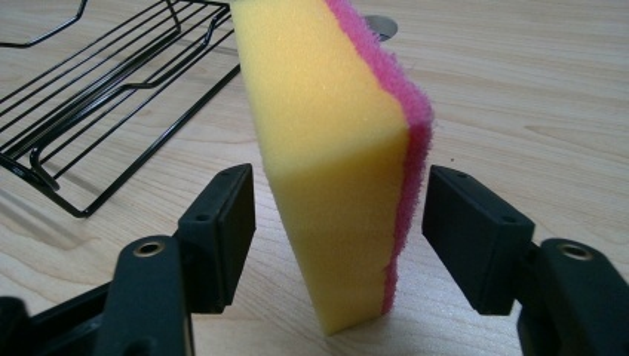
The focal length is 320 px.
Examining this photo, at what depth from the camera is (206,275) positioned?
0.072 m

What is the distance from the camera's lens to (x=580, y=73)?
0.701 feet

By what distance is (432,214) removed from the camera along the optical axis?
0.101 metres

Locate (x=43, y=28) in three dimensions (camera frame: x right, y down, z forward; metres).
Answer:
(-0.319, -0.176, 0.378)

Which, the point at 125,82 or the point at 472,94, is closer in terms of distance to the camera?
the point at 472,94

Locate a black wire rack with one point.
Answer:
(159,144)

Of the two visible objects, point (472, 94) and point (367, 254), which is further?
point (472, 94)

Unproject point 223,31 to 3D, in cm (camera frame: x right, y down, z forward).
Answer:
(-8.9, -14.3, 31.5)

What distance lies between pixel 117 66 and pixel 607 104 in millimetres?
381

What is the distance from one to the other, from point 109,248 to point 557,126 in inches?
10.41

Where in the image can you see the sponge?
(334, 165)

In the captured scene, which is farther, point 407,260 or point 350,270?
point 407,260

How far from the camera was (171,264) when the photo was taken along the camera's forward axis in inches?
2.44

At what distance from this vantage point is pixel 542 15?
10.28 inches

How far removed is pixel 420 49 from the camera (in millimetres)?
253

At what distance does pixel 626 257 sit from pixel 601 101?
0.350ft

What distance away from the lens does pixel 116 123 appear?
0.803 feet

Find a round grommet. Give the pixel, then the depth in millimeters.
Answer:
(381, 24), 286 millimeters

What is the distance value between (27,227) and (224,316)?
144mm

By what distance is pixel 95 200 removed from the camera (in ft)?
0.636
